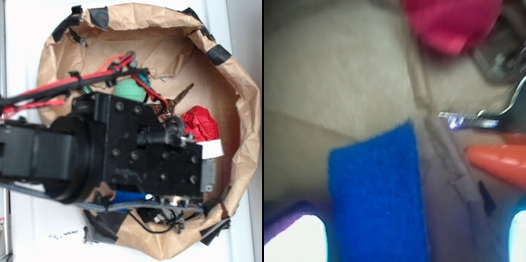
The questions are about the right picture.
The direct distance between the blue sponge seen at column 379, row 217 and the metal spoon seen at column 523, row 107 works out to 2.6 inches.
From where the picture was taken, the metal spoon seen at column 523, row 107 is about 3.6 inches away.
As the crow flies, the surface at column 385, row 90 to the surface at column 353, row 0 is 1.4 inches.
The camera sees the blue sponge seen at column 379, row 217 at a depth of 2.9 inches.
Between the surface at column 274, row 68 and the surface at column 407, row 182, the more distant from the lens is the surface at column 274, row 68.
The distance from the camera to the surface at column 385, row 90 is 3.7 inches.
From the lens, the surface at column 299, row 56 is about 3.7 inches away.
